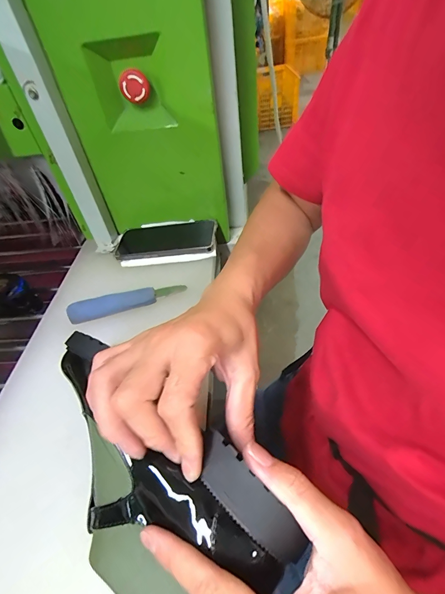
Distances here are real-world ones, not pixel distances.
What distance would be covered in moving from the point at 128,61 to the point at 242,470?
458mm

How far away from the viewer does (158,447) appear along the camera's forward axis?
20.5cm

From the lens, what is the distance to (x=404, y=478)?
0.758 feet

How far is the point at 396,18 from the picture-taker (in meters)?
0.227

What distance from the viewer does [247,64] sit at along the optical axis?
463 mm

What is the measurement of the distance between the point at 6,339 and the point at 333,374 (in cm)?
76.5

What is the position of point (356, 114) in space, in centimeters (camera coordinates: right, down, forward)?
(11.0, -15.0, 26.0)

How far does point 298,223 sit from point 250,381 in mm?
245

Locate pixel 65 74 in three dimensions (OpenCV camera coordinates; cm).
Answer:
(-21.5, -30.6, 43.5)

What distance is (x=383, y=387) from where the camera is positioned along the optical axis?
10.30 inches

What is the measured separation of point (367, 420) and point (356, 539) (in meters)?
0.098

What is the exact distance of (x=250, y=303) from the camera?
285mm

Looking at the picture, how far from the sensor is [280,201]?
0.408 m

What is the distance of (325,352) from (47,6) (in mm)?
546

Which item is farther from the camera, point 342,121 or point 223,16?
point 223,16

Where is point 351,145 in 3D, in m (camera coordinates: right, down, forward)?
(0.108, -0.126, 0.264)

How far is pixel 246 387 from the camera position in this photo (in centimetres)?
24.3

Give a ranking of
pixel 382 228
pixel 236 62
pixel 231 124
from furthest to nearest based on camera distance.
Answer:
1. pixel 231 124
2. pixel 236 62
3. pixel 382 228

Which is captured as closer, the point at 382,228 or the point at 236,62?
the point at 382,228

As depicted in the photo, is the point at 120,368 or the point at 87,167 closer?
the point at 120,368

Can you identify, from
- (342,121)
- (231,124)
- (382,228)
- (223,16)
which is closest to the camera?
(382,228)

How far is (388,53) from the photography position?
234 millimetres

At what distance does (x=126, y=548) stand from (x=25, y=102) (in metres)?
0.543
